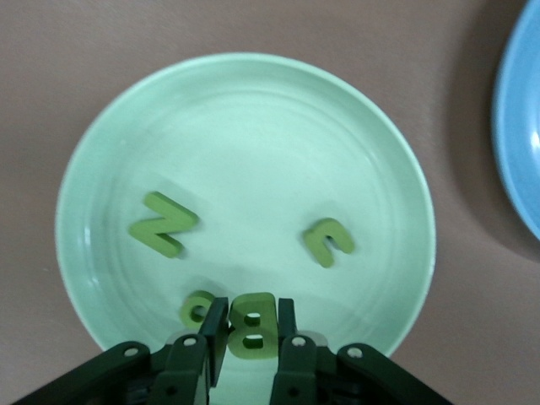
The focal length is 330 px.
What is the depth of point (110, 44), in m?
0.176
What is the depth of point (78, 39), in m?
0.176
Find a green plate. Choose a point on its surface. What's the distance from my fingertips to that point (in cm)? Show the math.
Where the fingertips would meet: at (252, 329), depth ≈ 16.4 cm
Green plate: at (245, 109), depth ≈ 17.5 cm
Ahead = object depth - fingertip depth = 17.5 - 16.4 = 1.1 cm
Right of the fingertips ≈ -0.4 cm
Down from the fingertips ≈ -11.4 cm
Distance = √(ahead² + right² + down²) = √(1.1² + (-0.4)² + (-11.4)²) = 11.5 cm
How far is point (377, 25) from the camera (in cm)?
17.1
